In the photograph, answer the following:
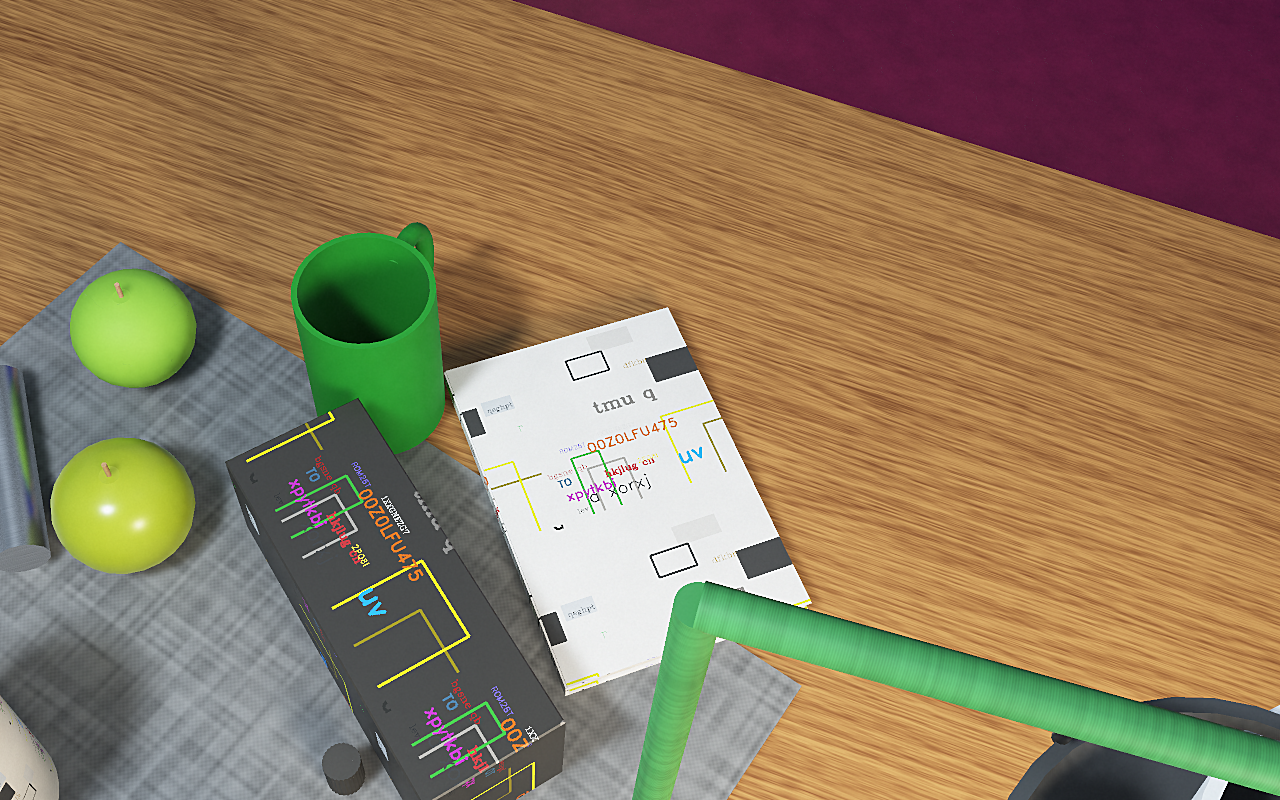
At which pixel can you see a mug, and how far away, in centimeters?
(372, 308), 79.3 centimeters

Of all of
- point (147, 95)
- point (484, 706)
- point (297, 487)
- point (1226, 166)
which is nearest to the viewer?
point (484, 706)

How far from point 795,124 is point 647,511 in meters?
0.304

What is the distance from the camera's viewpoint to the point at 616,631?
739mm

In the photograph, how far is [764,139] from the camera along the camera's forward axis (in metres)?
0.936

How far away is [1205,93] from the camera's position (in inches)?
90.21

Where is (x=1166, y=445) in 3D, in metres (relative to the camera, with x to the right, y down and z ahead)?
(0.297, 0.026, 0.835)

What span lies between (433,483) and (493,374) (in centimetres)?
7.1

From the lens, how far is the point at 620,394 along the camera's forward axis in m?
0.813

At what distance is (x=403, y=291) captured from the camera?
775mm

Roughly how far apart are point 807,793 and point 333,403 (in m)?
0.306

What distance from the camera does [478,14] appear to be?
3.205 feet

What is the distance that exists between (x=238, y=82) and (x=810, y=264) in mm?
377

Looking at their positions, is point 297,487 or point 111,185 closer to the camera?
point 297,487

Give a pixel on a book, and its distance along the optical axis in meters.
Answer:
[615, 490], 0.781 meters

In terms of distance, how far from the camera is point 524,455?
2.587 feet

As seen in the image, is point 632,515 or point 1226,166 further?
point 1226,166

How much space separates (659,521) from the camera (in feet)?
2.536

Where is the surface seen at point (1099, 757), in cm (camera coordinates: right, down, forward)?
(8.8, 6.8, 28.2)
